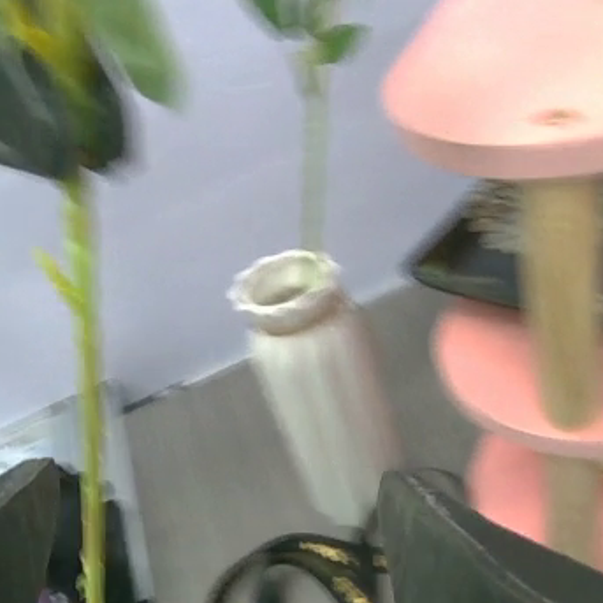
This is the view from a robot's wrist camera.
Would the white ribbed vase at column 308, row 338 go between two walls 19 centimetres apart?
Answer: Yes.
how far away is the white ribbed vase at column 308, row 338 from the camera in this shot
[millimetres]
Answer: Roughly 463 millimetres.
